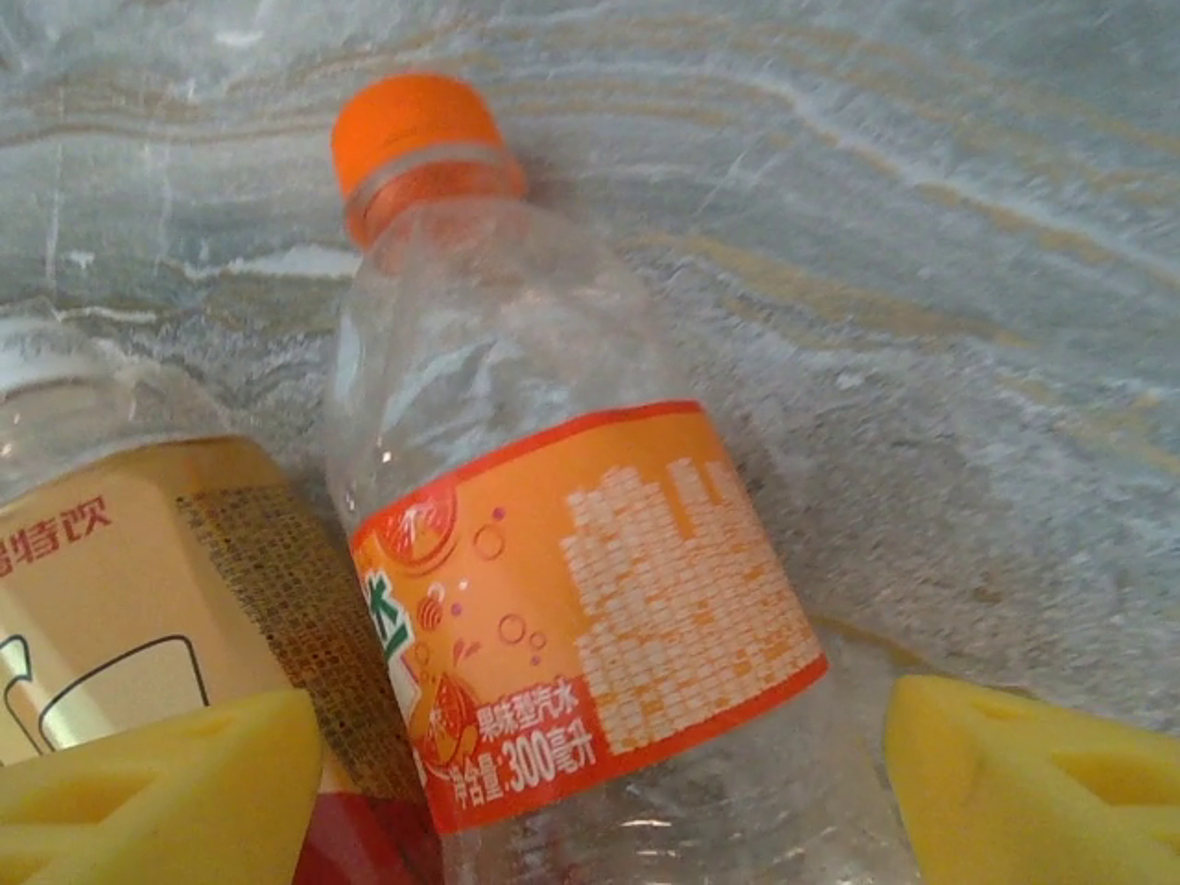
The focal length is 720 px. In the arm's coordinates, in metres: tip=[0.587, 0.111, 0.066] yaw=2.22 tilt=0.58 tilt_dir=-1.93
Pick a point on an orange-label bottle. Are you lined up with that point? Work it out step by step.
Orange-label bottle: pixel (583, 607)
Spot straight below the gripper: (600, 715)
Error right in the picture ≈ 0.003 m
Error up in the picture ≈ 0.017 m
Picture right, in the arm's axes = (cos(yaw), sin(yaw)) = (cos(2.22), sin(2.22)) = (-0.605, 0.797)
Picture up, in the arm's axes = (-sin(yaw), cos(yaw)) = (-0.797, -0.605)
Move = error right × picture right + error up × picture up = 0.003 × (-0.605, 0.797) + 0.017 × (-0.797, -0.605) = (-0.015, -0.008) m
Target = tip + move = (0.587, 0.111) + (-0.015, -0.008) = (0.572, 0.103) m
Length of the move = √((-0.015)² + (-0.008)²) = 0.017 m
Lined up (within 0.02 m)? 0.017 < 0.02, so yes
